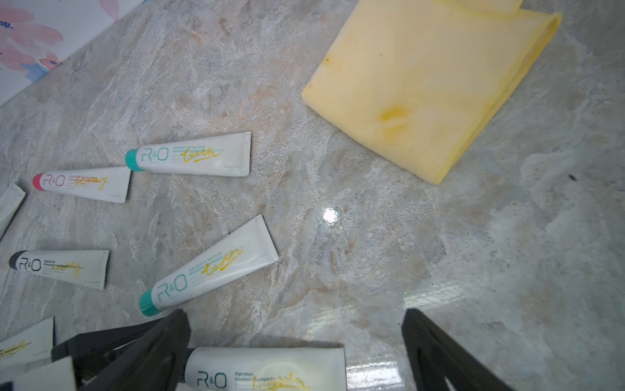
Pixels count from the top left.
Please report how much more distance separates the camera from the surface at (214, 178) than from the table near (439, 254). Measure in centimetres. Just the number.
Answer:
7.7
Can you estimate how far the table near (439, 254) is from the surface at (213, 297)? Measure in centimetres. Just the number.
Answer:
23.7
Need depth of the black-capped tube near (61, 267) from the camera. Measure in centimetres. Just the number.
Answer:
29.9
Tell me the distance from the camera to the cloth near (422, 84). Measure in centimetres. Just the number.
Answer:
19.5
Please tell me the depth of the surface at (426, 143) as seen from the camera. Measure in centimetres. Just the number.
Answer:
18.9
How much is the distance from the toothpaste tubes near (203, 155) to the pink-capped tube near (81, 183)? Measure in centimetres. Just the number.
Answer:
20.0
